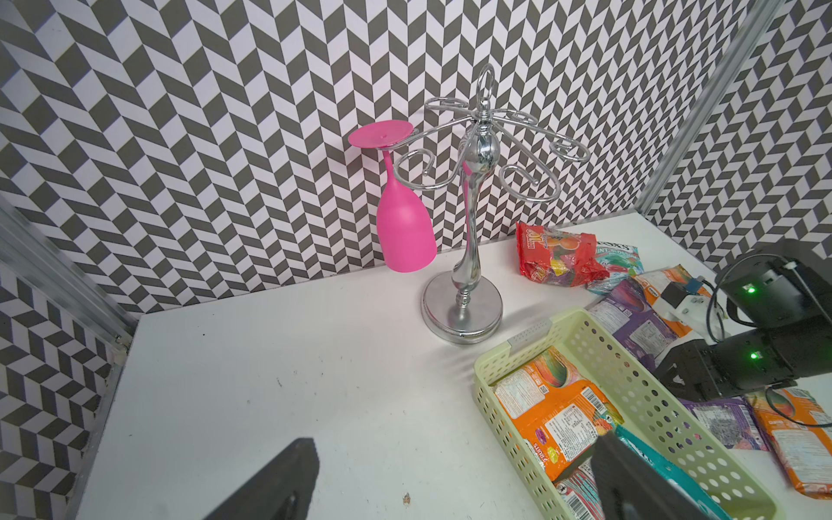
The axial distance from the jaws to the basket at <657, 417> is 202mm.
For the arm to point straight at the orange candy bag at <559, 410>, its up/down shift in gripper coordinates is 260mm down.
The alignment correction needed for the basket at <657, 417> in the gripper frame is 281mm right and 236mm down.
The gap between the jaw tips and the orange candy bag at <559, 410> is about 388mm.
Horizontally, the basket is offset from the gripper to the right.
